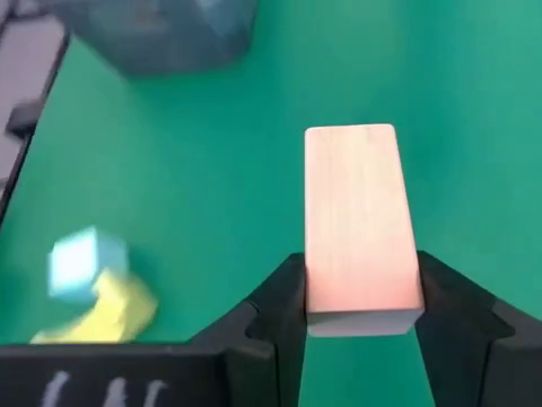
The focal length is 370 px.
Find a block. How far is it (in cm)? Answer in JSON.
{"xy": [365, 303], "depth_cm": 8.7}
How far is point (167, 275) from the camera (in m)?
0.238
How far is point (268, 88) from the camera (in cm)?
27.9
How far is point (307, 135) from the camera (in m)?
0.116
